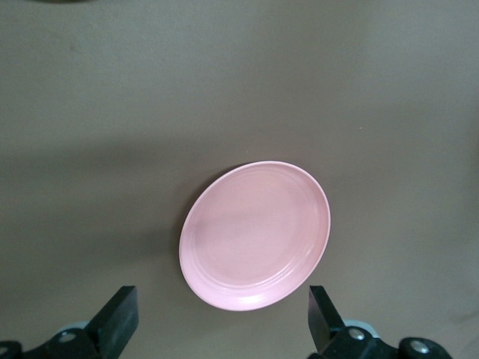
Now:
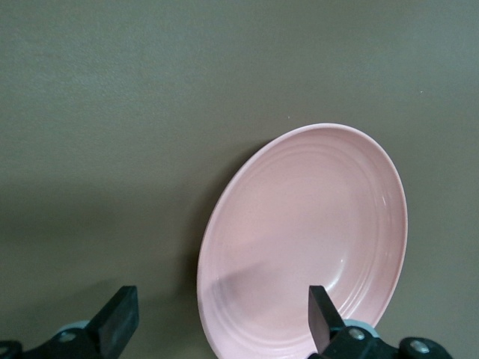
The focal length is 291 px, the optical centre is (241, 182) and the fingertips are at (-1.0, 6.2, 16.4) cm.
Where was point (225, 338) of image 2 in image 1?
[198, 279]
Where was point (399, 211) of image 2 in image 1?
[325, 221]
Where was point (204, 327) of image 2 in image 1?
[184, 273]
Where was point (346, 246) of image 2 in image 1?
[286, 234]
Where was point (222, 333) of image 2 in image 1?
[196, 277]
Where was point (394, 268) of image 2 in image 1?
[317, 254]
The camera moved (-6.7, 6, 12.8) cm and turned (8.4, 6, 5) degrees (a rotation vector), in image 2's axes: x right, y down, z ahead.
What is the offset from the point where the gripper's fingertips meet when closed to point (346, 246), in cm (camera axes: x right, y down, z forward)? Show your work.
In image 1: (286, 234)
Lens distortion: small
With the camera's turn undone = (286, 234) rotated by (-8.4, -6, -5) degrees = (263, 276)
Disparity in x = 263 - 346 = -83 px
Pixels from centre = 263 - 241 = 22 px
Depth = (focal length * move right - pixels from centre * move ahead) / disparity = (291 * (-6.7) - 22 * 12.8) / (-83) = (-1949.7 - 281.6) / (-83) = -2231.3 / (-83) = 26.9 cm
Right of the camera = (x - centre x) * depth / focal length = (346 - 241) * 26.9 / 291 = 9.7 cm
Down from the camera = (y - centre y) * depth / focal length = (246 - 182) * 26.9 / 291 = 5.9 cm
From the fingertips = (right, down, depth) - fingertips = (9.7, 5.9, 26.9) - (-1.0, 6.2, 16.4) = (10.7, -0.3, 10.5) cm
If I closed now, would that point be between the fingertips? no
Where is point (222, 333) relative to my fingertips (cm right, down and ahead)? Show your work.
In image 1: (196, 277)
Lens distortion: small
With the camera's turn undone = (196, 277) rotated by (-8.4, -6, -5) degrees = (171, 335)
Disparity in x = 171 - 222 = -51 px
Pixels from centre = 171 - 241 = -70 px
Depth = (focal length * move right - pixels from centre * move ahead) / disparity = (291 * (-6.7) - (-70) * 12.8) / (-51) = (-1949.7 - (-896)) / (-51) = -1053.7 / (-51) = 20.7 cm
Right of the camera = (x - centre x) * depth / focal length = (222 - 241) * 20.7 / 291 = -1.4 cm
Down from the camera = (y - centre y) * depth / focal length = (333 - 182) * 20.7 / 291 = 10.7 cm
From the fingertips = (right, down, depth) - fingertips = (-1.4, 10.7, 20.7) - (-1.0, 6.2, 16.4) = (-0.4, 4.5, 4.3) cm
If I closed now, would that point be between the fingertips? no
